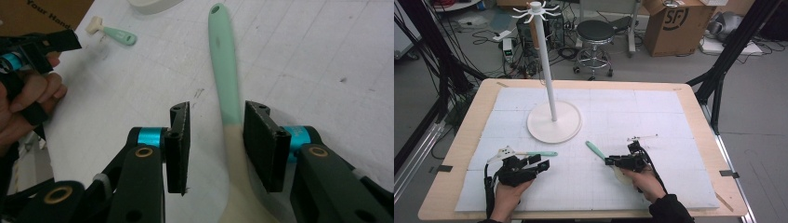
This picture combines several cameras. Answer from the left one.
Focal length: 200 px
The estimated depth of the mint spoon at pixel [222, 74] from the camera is 134 millimeters.
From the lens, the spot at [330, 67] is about 98 millimeters away.
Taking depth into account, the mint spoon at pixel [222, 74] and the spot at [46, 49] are 236 millimeters apart.
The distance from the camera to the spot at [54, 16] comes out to 1444 millimeters.
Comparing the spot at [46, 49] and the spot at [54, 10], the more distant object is the spot at [54, 10].
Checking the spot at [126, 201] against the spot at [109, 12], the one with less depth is the spot at [126, 201].
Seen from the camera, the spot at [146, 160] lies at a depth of 64 millimeters.
